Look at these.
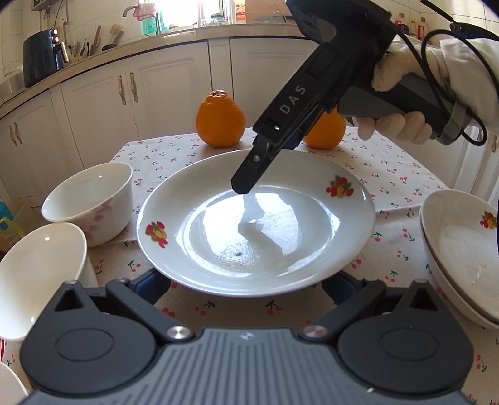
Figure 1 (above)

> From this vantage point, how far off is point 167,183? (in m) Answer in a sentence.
The distance between the camera and point 167,183 comes out to 0.199 m.
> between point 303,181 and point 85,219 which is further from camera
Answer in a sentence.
As for point 303,181 and point 85,219, the farther away is point 303,181.
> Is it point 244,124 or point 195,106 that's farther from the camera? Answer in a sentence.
Of point 244,124 and point 195,106, the camera is farther from point 195,106.
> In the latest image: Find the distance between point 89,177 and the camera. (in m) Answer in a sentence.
The estimated depth of point 89,177 from the camera is 0.227 m.
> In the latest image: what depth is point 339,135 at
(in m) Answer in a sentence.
The estimated depth of point 339,135 from the camera is 0.338 m.
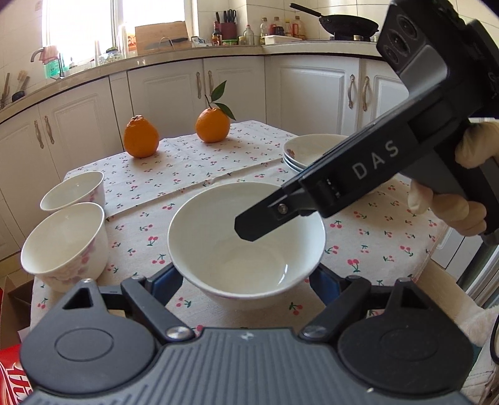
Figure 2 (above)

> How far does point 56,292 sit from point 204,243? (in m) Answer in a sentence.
As the crow flies, point 204,243 to point 56,292 is 0.183 m.
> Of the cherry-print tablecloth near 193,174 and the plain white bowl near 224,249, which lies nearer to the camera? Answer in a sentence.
Between the cherry-print tablecloth near 193,174 and the plain white bowl near 224,249, the one closer to the camera is the plain white bowl.
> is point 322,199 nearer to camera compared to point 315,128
Yes.
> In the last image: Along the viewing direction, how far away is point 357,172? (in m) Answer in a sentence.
The distance between the camera and point 357,172 comes out to 0.075 m.
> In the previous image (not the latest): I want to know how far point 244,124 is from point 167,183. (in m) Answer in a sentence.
The straight-line distance between point 244,124 and point 167,183 is 0.212 m.
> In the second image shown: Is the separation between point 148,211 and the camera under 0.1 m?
No.
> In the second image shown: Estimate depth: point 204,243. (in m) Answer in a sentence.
The distance between the lens and point 204,243 is 0.176 m.
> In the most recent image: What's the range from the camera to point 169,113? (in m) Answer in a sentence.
The camera sees point 169,113 at a depth of 1.034 m.
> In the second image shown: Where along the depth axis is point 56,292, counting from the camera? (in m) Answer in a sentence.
The distance between the camera and point 56,292 comes out to 0.174 m.
